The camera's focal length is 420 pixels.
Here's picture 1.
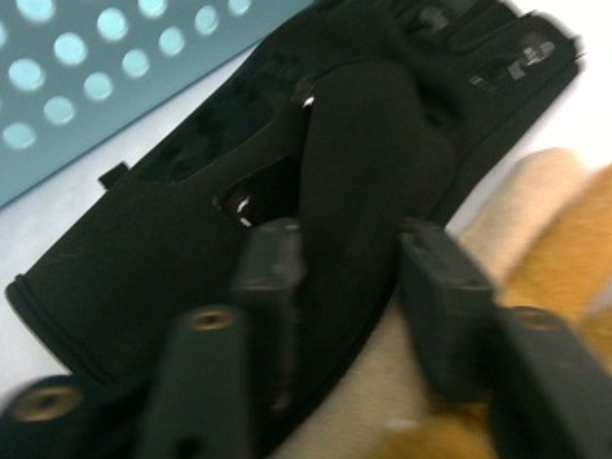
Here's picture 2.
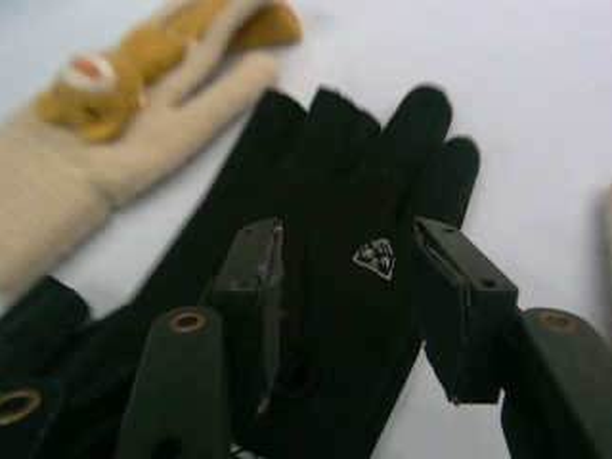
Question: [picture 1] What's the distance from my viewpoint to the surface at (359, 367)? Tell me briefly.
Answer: Looks like 0.084 meters.

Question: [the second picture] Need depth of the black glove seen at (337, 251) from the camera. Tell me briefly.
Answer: 0.163 meters or so.

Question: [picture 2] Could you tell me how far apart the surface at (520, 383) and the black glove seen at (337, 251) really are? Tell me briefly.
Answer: approx 0.101 meters

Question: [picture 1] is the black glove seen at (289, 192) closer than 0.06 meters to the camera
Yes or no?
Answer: no

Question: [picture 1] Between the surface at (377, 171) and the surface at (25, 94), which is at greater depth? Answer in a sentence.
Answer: It would be the surface at (25, 94).

